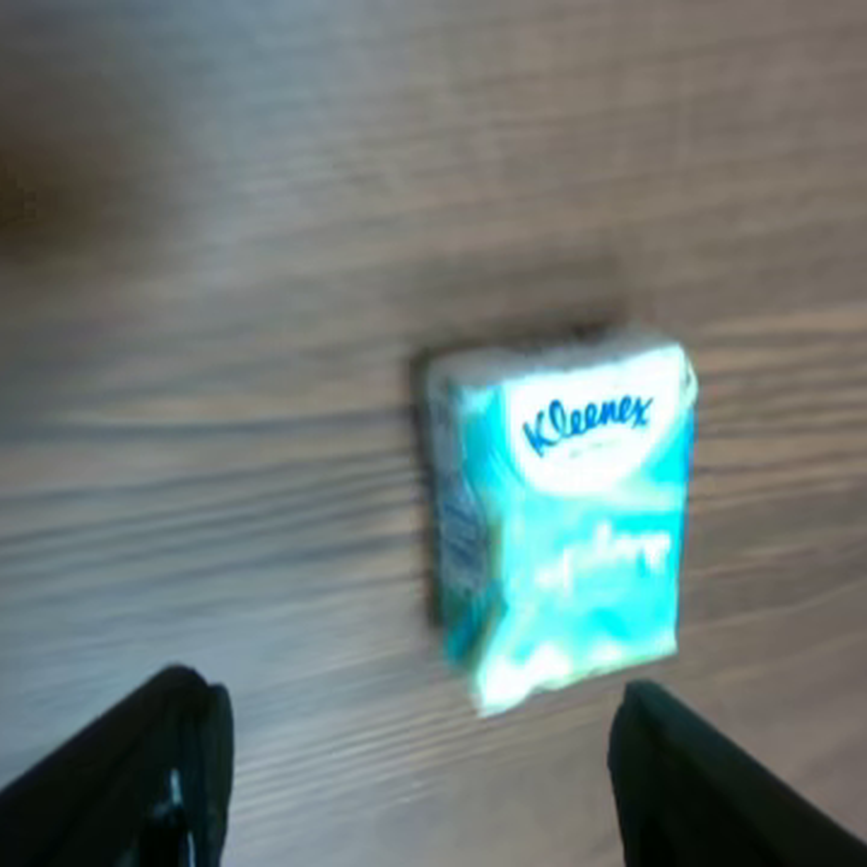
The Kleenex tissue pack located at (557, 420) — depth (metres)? about 0.151 m
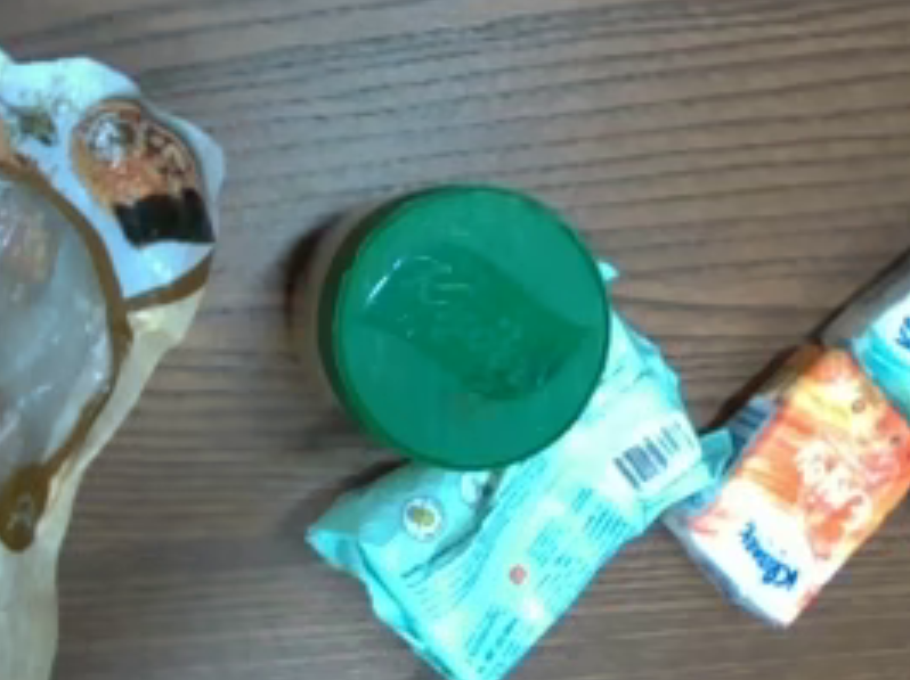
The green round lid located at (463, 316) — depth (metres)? about 0.250 m
